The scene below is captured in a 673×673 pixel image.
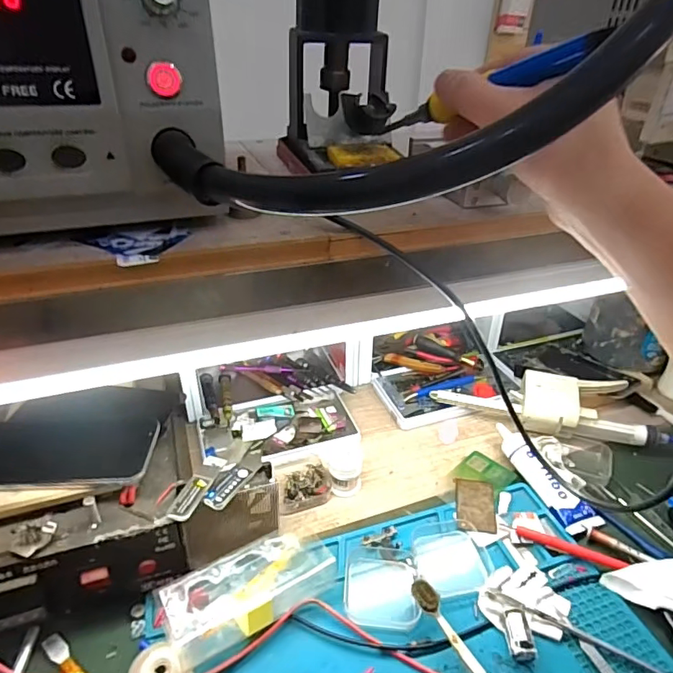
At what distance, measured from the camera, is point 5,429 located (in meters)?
0.426

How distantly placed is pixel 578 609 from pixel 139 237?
442 mm

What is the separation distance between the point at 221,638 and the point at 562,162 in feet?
1.308

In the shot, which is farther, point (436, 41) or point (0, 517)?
point (436, 41)

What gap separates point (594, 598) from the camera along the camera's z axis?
16.35 inches

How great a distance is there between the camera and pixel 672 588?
1.342 feet

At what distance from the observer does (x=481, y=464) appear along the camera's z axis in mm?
535

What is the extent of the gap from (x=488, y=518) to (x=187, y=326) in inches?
13.43

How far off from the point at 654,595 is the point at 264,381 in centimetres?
45.1

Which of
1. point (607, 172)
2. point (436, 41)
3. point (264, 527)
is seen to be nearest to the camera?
point (607, 172)

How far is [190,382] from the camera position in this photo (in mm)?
568

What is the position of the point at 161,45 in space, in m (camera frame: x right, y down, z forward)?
(-0.089, -0.147, 0.249)

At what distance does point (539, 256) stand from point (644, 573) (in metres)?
0.291

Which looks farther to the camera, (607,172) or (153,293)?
(153,293)

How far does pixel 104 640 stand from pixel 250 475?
16.5 cm

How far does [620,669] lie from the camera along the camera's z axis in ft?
1.216

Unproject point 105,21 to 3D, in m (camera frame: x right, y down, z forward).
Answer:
(-0.110, -0.151, 0.235)

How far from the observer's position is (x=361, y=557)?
1.453 ft

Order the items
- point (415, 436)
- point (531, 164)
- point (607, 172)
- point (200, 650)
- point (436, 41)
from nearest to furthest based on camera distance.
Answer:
point (607, 172) → point (531, 164) → point (200, 650) → point (415, 436) → point (436, 41)

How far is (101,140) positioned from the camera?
25.2cm

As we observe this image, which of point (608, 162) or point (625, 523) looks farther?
point (625, 523)

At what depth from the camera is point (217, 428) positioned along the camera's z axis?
1.922ft

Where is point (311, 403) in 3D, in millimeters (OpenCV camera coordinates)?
(-31, 85, 621)
